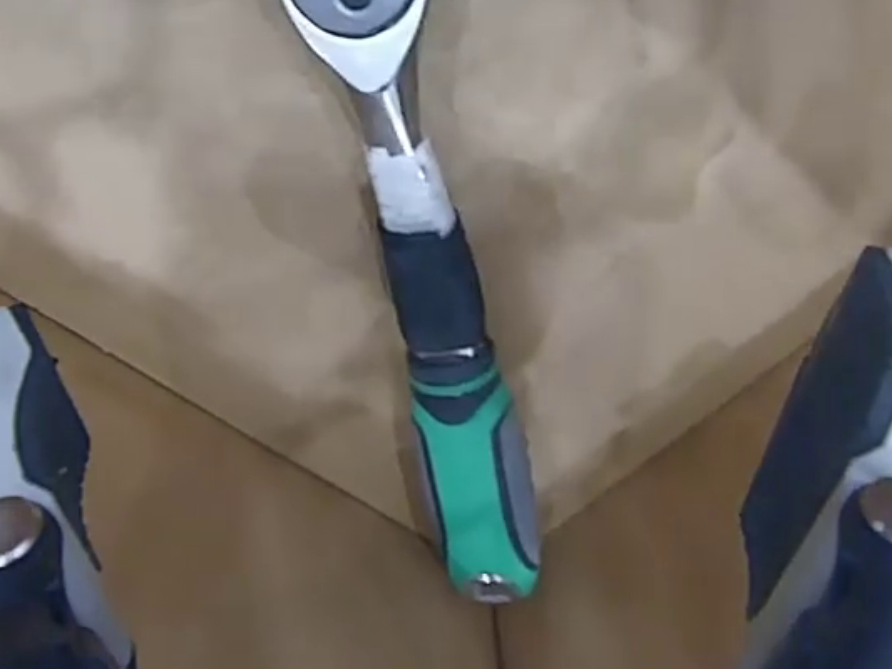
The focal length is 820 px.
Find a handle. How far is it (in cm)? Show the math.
Location: (474, 462)
Edges: (414, 420), (513, 402)
Span in the image = sqrt((513 - 414)**2 + (420 - 402)**2) = 101 px
Actual span ~ 2.4 cm
Distance = focal length * actual span / span in the image = 820 * 2.4 / 101 = 19.5 cm
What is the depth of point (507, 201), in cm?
19.0
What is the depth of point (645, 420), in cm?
22.7
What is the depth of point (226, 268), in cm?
19.4
